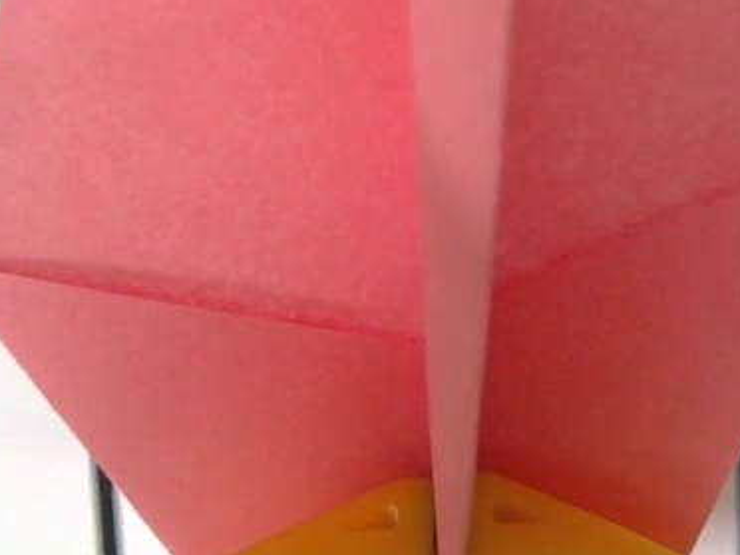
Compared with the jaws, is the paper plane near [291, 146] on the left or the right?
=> Left
